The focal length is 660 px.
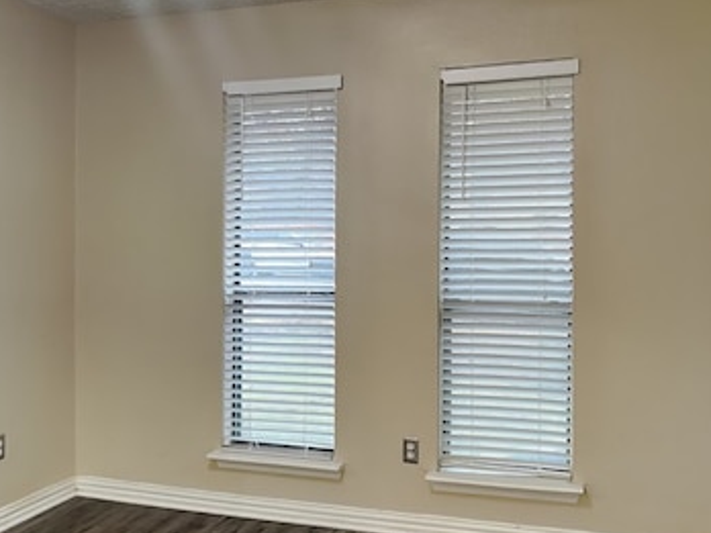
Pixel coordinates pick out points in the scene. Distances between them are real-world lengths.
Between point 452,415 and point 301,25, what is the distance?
202cm

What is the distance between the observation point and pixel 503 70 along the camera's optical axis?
2.91m

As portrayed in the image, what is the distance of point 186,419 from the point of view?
3.49 m

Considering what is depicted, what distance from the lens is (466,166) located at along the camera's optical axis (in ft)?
9.82

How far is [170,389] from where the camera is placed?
3527 mm

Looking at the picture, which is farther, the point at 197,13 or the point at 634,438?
the point at 197,13

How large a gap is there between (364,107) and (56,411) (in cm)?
226

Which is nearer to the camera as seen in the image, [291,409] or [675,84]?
[675,84]

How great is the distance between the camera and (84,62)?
3.68m

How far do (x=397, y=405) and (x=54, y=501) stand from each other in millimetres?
1908

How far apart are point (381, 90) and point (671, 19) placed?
4.25 ft

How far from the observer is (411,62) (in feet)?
10.1

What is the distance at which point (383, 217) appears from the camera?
3112mm

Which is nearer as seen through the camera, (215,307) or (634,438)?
(634,438)

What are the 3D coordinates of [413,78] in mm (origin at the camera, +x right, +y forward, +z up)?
(278, 3062, 871)

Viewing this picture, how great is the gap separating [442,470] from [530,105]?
1.72 metres

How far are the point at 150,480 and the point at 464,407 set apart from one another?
68.9 inches

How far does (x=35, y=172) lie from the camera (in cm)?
347

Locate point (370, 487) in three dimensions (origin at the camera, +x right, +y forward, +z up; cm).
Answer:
(8, 314, -106)

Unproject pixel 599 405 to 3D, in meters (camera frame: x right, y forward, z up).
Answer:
(1.07, 2.78, -0.61)

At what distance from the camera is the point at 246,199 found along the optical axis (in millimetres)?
3381
